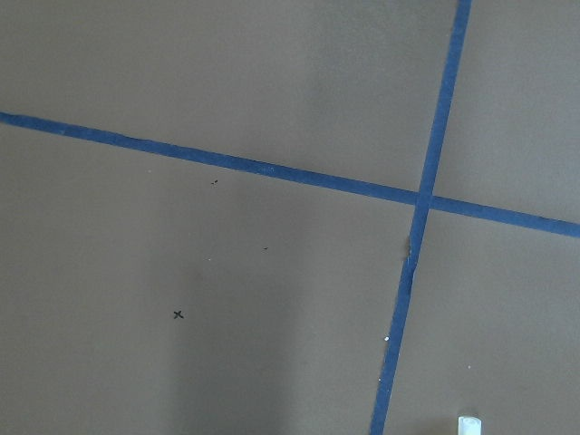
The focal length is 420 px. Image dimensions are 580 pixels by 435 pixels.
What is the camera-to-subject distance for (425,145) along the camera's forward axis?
1.026 feet

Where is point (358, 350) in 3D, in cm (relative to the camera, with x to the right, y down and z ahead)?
(5.0, 10.0, 31.4)

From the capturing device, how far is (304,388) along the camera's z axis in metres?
0.315

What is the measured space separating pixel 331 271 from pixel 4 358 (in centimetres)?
26.5

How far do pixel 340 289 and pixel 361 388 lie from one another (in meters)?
0.075

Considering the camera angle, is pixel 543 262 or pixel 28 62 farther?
pixel 28 62

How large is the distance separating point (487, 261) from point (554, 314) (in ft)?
0.202

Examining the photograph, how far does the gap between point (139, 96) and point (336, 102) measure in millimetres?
153

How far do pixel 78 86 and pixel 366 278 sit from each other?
0.269 metres

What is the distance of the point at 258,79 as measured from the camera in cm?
32.1

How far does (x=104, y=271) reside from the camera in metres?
0.325

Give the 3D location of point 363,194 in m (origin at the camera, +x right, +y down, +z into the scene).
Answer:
(0.055, -0.016, 0.315)

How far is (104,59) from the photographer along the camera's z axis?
32.8 centimetres

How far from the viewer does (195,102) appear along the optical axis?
0.323 metres

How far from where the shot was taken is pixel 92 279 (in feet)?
1.068

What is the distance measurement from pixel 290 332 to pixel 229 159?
13.9cm

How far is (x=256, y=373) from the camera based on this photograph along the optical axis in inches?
12.50

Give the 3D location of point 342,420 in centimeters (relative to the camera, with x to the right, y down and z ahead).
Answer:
(3.8, 15.3, 31.4)

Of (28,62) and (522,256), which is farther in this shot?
(28,62)

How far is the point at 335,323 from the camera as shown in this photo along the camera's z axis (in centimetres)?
31.5
